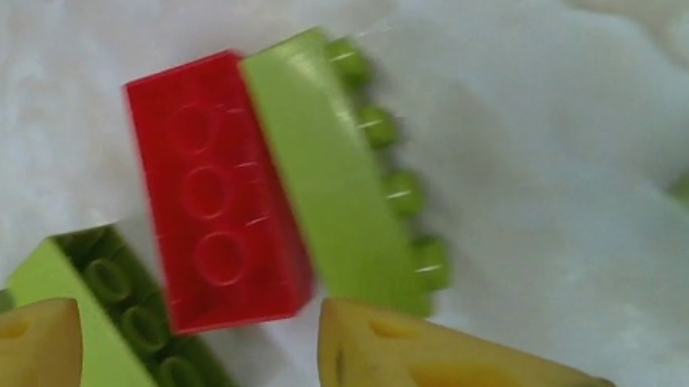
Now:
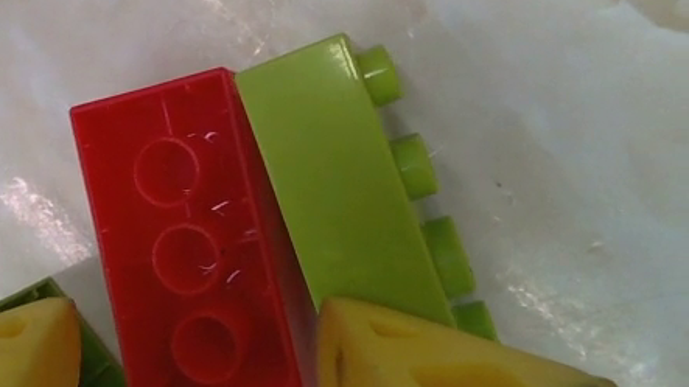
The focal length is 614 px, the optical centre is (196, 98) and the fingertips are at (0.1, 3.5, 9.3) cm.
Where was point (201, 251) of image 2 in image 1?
[217, 187]
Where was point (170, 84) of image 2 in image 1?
[193, 64]
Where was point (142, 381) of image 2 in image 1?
[175, 284]
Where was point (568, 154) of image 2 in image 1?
[504, 112]
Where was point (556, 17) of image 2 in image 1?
[493, 5]
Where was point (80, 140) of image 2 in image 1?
[129, 107]
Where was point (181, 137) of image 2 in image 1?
[203, 104]
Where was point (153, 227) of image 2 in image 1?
[182, 169]
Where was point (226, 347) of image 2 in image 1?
[236, 256]
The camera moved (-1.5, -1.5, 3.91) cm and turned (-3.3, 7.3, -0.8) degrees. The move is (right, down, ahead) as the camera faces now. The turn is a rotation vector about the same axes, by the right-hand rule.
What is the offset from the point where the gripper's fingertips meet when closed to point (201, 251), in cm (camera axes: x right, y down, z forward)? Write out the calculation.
In image 1: (217, 187)
Lens distortion: small
Without the rotation = (217, 187) rotated by (3.3, -7.3, 0.8) degrees = (138, 151)
Disparity in y = 151 - 251 = -100 px
Pixels from centre = 151 - 98 = 53 px
Depth = (focal length · move down - pixels from centre · move ahead) / disparity = (614 · (-1.5) - 53 · 3.91) / (-100) = (-921 - 207.23) / (-100) = -1128.23 / (-100) = 11.3 cm
Right of the camera = (x - centre x) · depth / focal length = (201 - 196) · 11.3 / 614 = 0.1 cm
Down from the camera = (y - centre y) · depth / focal length = (251 - 98) · 11.3 / 614 = 2.8 cm
From the fingertips = (right, down, depth) - fingertips = (0.1, 2.8, 11.3) - (0.1, 3.5, 9.3) = (0.0, -0.7, 2.0) cm
Would closing now pinch that exact spot? no
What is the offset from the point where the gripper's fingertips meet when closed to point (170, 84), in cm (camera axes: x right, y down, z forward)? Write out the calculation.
In image 1: (193, 64)
Lens distortion: small
Without the rotation = (193, 64) rotated by (3.3, -7.3, 0.8) degrees = (115, 27)
Disparity in y = 27 - 84 = -57 px
Pixels from centre = 27 - 98 = -71 px
Depth = (focal length · move down - pixels from centre · move ahead) / disparity = (614 · (-1.5) - (-71) · 3.91) / (-57) = (-921 - (-277.61)) / (-57) = -643.39 / (-57) = 11.3 cm
Right of the camera = (x - centre x) · depth / focal length = (170 - 196) · 11.3 / 614 = -0.5 cm
Down from the camera = (y - centre y) · depth / focal length = (84 - 98) · 11.3 / 614 = -0.3 cm
From the fingertips = (right, down, depth) - fingertips = (-0.5, -0.3, 11.3) - (0.1, 3.5, 9.3) = (-0.6, -3.8, 2.0) cm
Would closing now pinch that exact spot? no
